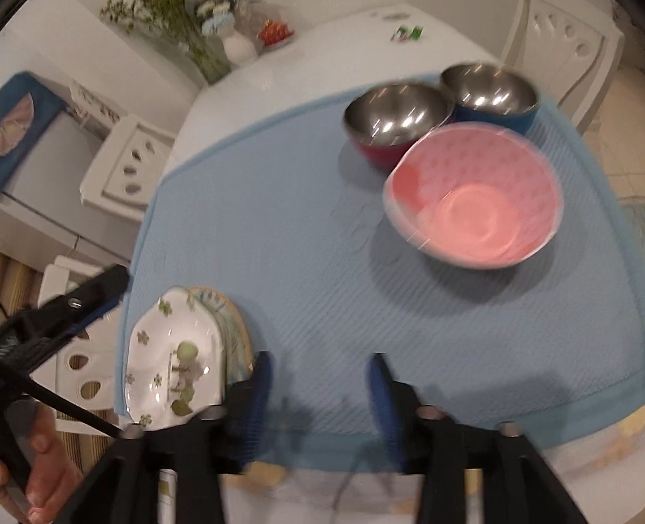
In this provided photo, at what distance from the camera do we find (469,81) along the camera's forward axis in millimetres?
257

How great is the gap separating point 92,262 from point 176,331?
876mm

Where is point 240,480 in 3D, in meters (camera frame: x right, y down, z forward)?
(-0.093, 0.243, 0.229)

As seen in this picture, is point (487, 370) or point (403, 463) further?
point (487, 370)

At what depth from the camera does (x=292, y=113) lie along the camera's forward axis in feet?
1.427

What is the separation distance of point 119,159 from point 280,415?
0.737 m

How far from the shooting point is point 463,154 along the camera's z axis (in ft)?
0.746

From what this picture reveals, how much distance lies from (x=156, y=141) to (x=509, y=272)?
915mm

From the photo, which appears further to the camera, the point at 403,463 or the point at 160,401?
the point at 160,401

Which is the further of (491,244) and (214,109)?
(214,109)

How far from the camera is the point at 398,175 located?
8.74 inches

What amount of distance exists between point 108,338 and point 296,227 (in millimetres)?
480

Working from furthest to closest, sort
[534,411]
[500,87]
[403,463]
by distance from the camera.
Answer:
[500,87]
[534,411]
[403,463]

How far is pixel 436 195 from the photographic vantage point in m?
0.253

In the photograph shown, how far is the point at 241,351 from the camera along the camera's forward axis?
0.242 m

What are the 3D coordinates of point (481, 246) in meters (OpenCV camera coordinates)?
(0.151, -0.018, 0.232)

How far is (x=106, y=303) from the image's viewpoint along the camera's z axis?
115mm

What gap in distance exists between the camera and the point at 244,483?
226 mm

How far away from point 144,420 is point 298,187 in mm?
357

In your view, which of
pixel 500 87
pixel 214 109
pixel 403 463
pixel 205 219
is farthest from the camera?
pixel 214 109

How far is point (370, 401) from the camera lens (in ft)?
0.720

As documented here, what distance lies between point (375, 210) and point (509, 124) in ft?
0.605

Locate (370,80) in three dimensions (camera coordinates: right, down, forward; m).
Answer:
(0.087, -0.331, 0.418)
